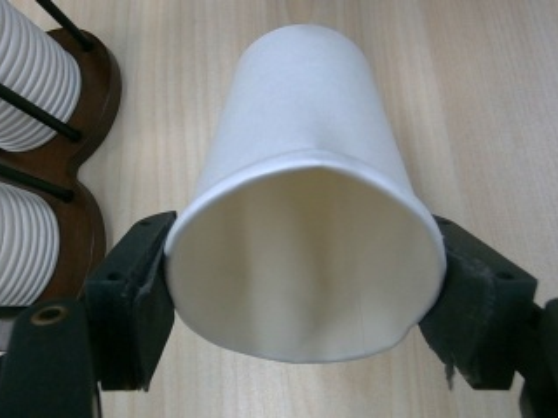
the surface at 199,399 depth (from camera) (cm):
17.4
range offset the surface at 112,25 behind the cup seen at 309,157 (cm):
18.6
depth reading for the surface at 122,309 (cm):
6.4
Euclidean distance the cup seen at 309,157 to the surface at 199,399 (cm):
15.5
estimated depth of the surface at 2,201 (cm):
17.4
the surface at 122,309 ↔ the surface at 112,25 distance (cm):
24.7
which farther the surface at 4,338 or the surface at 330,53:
surface at 4,338
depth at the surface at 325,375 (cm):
16.6
